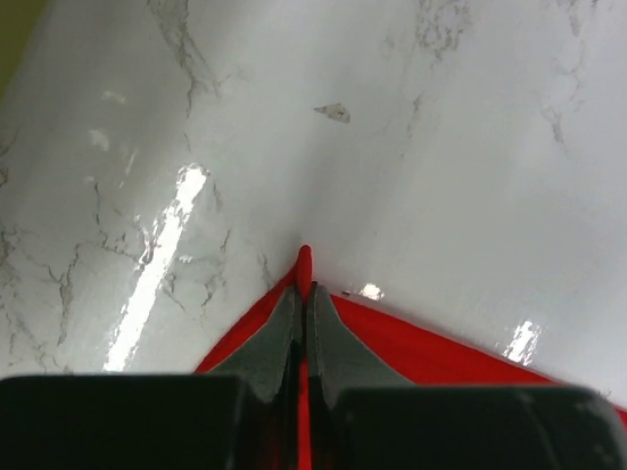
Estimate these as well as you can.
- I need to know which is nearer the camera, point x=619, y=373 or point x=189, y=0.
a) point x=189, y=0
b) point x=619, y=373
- a
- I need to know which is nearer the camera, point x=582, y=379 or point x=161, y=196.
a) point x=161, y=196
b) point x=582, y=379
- a
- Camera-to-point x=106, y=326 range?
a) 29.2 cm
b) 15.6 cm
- b
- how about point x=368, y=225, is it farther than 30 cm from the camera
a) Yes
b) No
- b
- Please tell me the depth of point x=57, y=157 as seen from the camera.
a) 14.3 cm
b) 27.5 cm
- a
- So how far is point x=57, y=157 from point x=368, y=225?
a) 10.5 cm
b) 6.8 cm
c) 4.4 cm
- a
